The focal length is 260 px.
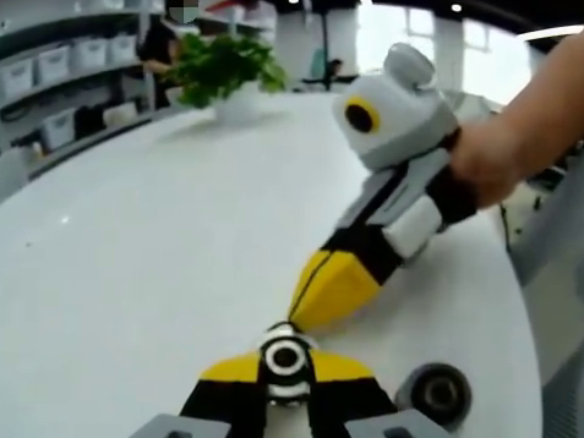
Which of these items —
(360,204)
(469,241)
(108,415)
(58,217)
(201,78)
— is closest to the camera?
(108,415)

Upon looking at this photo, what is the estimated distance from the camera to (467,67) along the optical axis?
10.885 feet

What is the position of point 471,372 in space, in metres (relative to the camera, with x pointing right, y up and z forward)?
(0.114, -0.093, 0.112)

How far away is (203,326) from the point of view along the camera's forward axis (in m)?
0.156

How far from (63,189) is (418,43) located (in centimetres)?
518.1

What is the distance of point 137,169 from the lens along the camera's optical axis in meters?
0.449

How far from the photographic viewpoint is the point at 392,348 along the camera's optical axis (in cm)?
13.7

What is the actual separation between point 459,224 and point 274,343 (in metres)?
0.241

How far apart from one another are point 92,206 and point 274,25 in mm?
4665

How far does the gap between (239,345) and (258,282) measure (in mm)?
57

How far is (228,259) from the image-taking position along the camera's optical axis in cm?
21.3

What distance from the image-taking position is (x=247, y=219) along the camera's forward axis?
0.876 feet

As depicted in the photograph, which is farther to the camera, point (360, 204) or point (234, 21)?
point (234, 21)

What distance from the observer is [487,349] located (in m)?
0.123

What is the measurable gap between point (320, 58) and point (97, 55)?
1738 millimetres

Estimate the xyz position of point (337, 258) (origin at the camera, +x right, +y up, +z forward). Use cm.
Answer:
(2.3, -2.0, 13.2)

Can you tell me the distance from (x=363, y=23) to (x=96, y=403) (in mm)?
5340

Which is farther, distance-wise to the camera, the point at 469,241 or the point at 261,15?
the point at 261,15

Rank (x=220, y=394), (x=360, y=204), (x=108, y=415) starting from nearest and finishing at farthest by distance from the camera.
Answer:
(x=220, y=394), (x=108, y=415), (x=360, y=204)

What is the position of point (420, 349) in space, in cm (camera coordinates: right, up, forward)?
(8.2, -8.0, 13.4)

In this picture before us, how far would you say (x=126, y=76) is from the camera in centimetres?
201.8

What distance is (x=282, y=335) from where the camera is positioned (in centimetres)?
12.7
